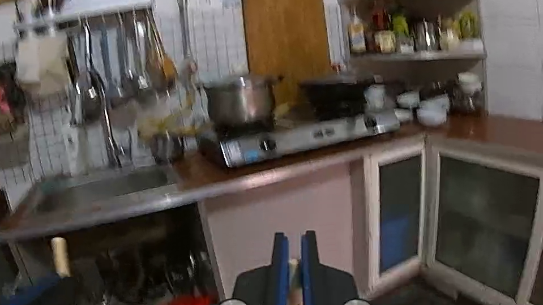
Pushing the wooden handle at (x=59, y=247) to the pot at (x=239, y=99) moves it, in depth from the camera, farther
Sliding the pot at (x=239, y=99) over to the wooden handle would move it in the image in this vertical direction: down.
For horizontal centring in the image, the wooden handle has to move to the right.
